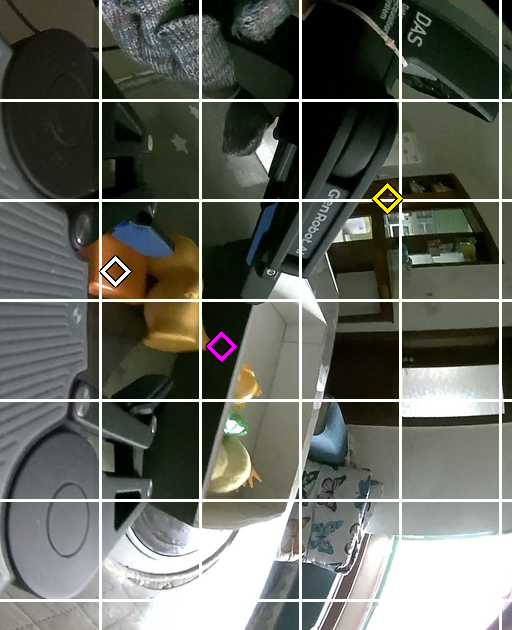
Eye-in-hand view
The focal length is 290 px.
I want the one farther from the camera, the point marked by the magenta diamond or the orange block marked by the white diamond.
The farther one is the point marked by the magenta diamond.
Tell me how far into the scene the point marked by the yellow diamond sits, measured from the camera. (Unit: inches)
About 147.5 inches from the camera.
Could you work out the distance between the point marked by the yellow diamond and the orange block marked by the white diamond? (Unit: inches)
About 181.6 inches apart.
